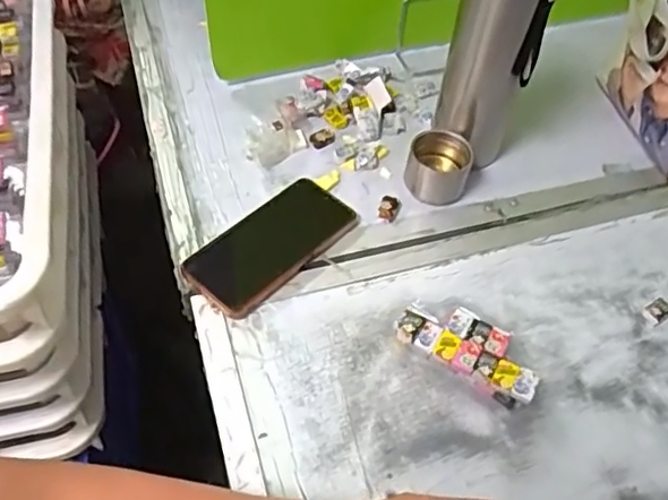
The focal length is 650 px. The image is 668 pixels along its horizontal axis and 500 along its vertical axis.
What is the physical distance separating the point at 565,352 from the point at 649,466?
0.358 ft

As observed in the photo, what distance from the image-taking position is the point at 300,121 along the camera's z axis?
0.734 m

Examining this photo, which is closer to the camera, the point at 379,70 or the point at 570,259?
the point at 570,259

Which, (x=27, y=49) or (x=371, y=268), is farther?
(x=27, y=49)

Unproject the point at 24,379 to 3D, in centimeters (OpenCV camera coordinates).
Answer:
(-27.0, 11.3, 57.1)

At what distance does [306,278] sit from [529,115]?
0.332m

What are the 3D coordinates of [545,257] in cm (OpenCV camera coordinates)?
(20.5, 0.7, 63.3)

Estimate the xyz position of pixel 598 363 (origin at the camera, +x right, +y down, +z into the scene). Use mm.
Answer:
(229, 98, 565)

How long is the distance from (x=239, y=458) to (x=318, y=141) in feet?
1.152

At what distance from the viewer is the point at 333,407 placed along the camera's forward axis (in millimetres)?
533

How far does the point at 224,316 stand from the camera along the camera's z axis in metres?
0.578

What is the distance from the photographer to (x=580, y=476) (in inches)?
19.91

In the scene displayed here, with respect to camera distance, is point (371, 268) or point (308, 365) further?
point (371, 268)

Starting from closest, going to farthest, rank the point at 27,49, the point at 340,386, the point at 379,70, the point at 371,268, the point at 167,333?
the point at 340,386, the point at 371,268, the point at 27,49, the point at 379,70, the point at 167,333

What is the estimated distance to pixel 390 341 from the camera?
0.571 meters

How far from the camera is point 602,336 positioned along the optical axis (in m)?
0.583

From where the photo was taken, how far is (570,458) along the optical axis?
1.685ft

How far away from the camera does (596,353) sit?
57.1 centimetres

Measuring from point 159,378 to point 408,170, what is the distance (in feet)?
2.849

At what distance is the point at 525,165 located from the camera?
711 mm

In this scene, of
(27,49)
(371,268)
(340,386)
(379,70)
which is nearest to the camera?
(340,386)

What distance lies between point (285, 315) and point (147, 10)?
0.475 m

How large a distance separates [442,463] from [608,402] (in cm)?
15.4
